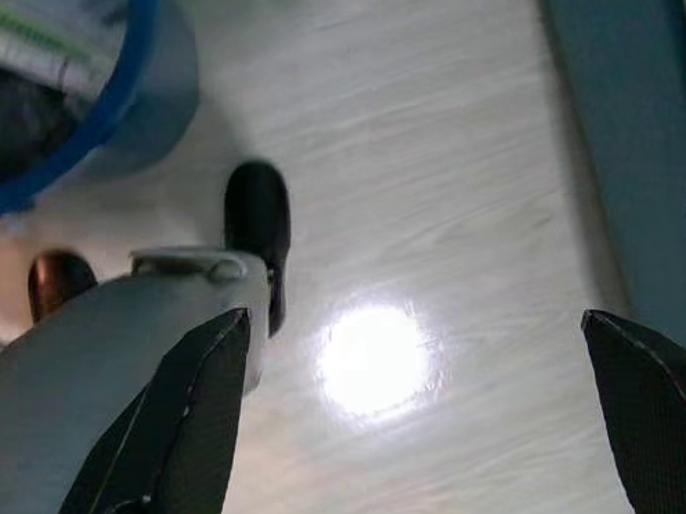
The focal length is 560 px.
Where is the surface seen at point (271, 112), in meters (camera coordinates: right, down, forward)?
(-0.076, -0.154, 0.604)

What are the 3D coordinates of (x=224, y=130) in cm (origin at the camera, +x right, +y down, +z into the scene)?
(-12.5, -13.4, 60.4)

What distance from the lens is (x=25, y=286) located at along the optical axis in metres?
0.615

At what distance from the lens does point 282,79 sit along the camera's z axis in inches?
23.58

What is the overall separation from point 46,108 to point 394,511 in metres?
0.570

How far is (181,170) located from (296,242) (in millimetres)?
144

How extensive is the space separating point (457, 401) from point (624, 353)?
604mm

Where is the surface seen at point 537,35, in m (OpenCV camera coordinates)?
(0.215, -0.246, 0.610)

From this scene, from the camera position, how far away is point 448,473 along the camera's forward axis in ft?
2.242

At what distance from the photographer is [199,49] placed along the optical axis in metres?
0.586

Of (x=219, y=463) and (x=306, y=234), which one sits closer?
(x=219, y=463)

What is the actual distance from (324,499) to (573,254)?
416 mm

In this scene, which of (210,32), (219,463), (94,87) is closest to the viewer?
(219,463)

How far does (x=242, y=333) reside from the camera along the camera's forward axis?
111mm

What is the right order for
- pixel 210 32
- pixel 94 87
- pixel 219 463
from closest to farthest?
pixel 219 463
pixel 94 87
pixel 210 32

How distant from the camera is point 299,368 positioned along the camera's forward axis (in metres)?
0.652

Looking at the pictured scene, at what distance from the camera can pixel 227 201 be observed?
0.610 metres

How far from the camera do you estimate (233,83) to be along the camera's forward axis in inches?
23.47

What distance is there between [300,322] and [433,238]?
0.588 feet

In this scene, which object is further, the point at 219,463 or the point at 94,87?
the point at 94,87

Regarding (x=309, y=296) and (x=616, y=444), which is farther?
(x=309, y=296)

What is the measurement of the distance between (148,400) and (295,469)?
0.628 m

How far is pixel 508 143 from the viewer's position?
0.626 meters
